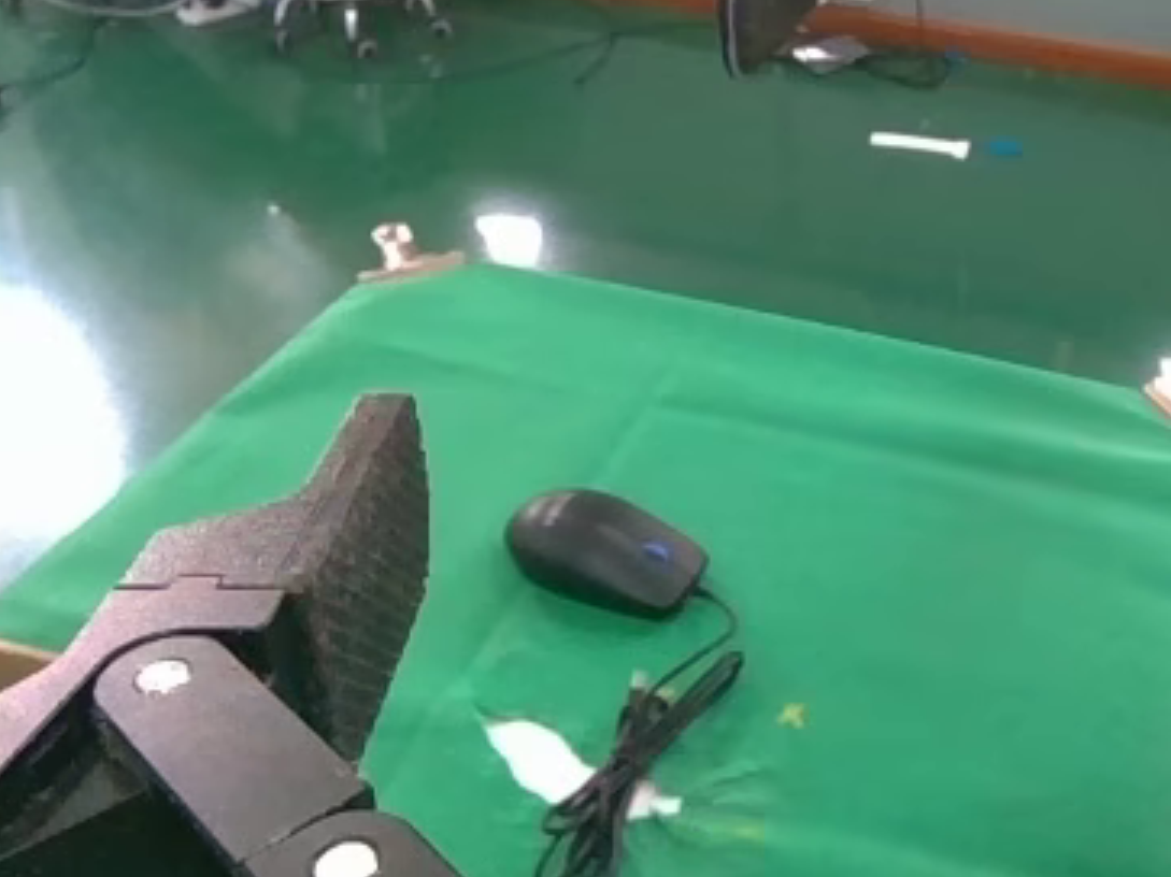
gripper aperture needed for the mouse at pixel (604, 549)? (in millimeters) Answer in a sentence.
The real-world width of the mouse at pixel (604, 549) is close to 55 millimeters.
